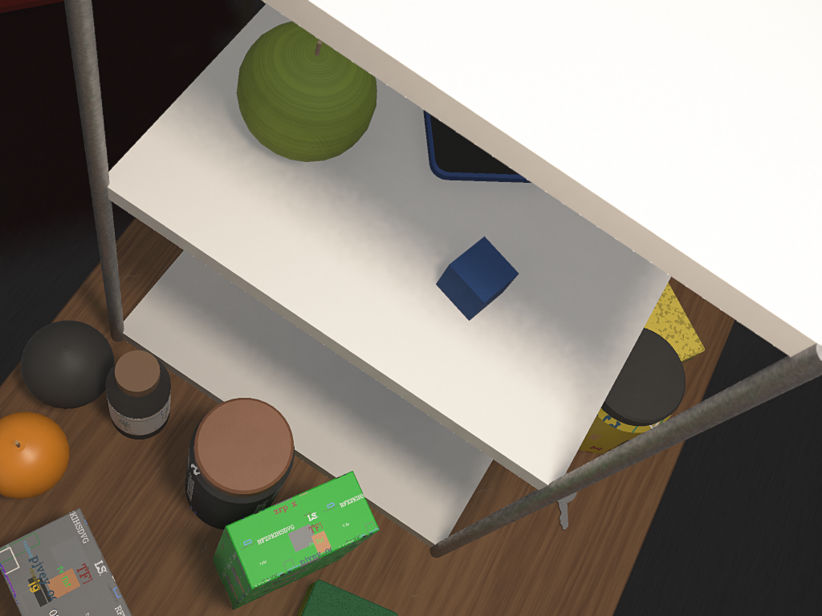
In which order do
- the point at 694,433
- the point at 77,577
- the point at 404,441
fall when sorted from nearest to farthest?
the point at 694,433
the point at 77,577
the point at 404,441

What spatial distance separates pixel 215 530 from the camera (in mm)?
742

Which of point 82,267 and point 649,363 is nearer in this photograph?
point 649,363

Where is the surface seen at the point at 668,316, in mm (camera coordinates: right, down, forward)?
(234, 8, 879)

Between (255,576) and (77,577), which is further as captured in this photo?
(77,577)

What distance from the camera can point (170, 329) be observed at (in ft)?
2.546

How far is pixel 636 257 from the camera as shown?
611 mm

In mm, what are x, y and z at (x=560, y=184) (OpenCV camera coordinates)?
(51, -42, 327)

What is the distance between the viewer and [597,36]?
1.133 feet

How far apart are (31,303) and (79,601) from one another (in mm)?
915

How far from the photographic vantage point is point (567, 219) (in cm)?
60.9

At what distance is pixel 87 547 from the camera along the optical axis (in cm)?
64.4

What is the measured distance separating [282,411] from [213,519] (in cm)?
10.7

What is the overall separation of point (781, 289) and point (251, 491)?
39.2 cm

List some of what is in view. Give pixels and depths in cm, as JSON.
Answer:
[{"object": "ball", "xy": [67, 364], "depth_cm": 69.7}, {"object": "jar", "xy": [238, 460], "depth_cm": 62.3}]

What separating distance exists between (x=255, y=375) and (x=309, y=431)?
6.3 centimetres

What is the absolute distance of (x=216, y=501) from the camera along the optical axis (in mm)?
644

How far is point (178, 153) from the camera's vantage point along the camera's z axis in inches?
22.11
